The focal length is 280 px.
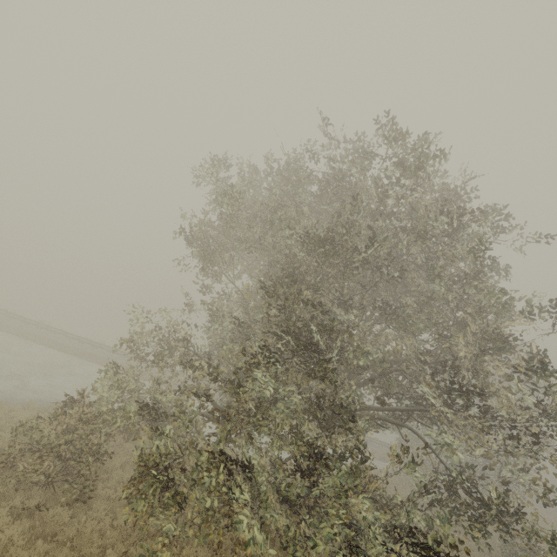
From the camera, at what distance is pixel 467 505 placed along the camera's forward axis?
8133 mm

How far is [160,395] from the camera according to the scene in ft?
30.0

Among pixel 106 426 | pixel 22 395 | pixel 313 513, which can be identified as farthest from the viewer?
pixel 22 395

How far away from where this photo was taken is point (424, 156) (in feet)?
24.2

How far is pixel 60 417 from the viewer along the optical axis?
368 inches

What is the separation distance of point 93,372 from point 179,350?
17.1m

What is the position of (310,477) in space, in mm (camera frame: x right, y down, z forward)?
(790, 4943, 6922)

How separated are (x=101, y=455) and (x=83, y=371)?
16.9 meters

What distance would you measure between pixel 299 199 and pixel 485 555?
22406 mm

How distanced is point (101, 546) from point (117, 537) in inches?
18.2

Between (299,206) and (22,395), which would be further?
(22,395)

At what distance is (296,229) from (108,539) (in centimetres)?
1093

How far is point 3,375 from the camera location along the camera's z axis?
677 inches

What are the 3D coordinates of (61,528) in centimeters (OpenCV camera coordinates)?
(-635, 731, 814)

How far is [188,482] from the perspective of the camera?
7.99m

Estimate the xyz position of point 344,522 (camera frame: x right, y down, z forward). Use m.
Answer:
(1.48, 5.49, 6.26)

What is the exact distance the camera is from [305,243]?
8.75 m

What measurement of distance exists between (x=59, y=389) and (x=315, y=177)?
67.3 ft

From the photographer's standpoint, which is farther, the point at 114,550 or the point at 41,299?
the point at 41,299

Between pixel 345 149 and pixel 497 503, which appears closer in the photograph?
pixel 497 503

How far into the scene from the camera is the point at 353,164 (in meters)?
8.27

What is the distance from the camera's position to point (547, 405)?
6.74m

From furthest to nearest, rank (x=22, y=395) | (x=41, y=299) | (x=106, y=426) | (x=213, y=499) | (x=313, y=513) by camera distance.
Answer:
(x=41, y=299), (x=22, y=395), (x=106, y=426), (x=313, y=513), (x=213, y=499)
